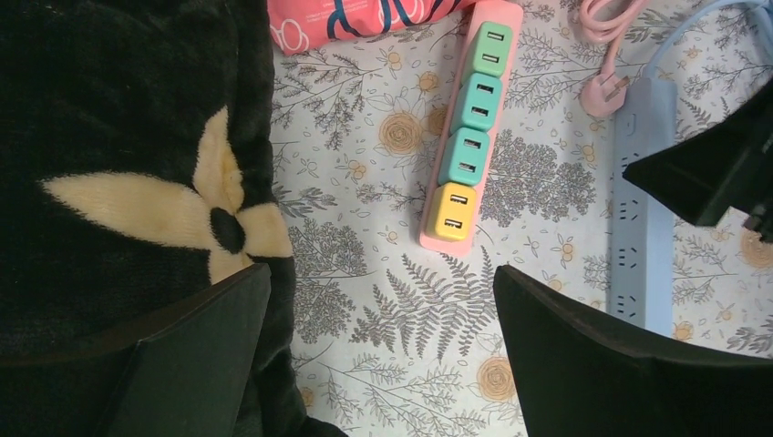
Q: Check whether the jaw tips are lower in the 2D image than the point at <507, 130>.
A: Yes.
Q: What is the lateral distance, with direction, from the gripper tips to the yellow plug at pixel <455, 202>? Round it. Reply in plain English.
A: The left/right gap between the gripper fingers and the yellow plug at pixel <455, 202> measures 5 cm right.
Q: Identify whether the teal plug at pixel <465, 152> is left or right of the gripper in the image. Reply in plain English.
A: Measured against the claw, the teal plug at pixel <465, 152> lies right.
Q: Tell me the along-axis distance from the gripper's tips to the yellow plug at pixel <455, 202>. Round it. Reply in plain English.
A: The axial distance from the jaws to the yellow plug at pixel <455, 202> is 11 cm.
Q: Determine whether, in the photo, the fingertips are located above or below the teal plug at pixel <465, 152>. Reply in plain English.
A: The fingertips appear below the teal plug at pixel <465, 152> in the photo.
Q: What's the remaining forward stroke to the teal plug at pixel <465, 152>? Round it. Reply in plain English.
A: The along-axis distance from the fingertips to the teal plug at pixel <465, 152> works out to 14 cm.
